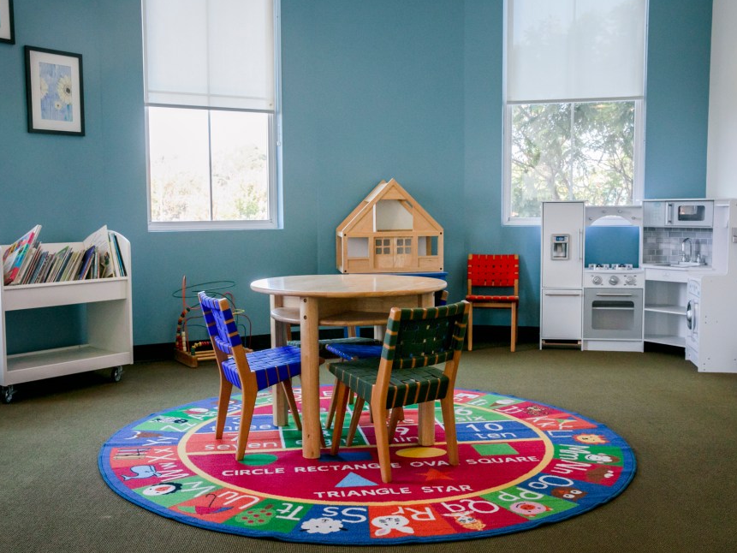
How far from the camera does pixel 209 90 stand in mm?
6254

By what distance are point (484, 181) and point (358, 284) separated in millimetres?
3442

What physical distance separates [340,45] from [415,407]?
3.87 m

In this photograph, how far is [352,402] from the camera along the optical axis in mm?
4584

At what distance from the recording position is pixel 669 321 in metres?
6.63

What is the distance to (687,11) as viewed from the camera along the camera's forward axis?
659 cm

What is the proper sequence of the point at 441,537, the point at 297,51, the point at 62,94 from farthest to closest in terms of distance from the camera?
the point at 297,51, the point at 62,94, the point at 441,537

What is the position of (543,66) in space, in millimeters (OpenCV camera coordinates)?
(1750, -2100, 6854)

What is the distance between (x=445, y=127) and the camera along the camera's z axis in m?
6.93

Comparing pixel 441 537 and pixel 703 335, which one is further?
pixel 703 335

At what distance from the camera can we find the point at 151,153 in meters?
6.10

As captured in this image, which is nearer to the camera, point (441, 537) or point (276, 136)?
point (441, 537)

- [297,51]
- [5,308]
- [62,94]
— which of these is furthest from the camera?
[297,51]

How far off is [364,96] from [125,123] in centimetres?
232

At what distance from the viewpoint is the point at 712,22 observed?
655cm

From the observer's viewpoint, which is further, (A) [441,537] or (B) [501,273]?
(B) [501,273]

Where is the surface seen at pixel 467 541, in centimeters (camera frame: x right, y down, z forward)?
(38, 103, 266)

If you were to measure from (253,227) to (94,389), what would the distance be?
7.34 feet

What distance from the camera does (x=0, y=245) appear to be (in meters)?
4.88

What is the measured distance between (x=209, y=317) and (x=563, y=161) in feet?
15.0

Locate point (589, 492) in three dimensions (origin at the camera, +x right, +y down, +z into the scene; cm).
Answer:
(100, 98, 312)

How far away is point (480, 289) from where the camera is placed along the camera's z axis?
7046 millimetres

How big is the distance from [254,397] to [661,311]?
430 centimetres
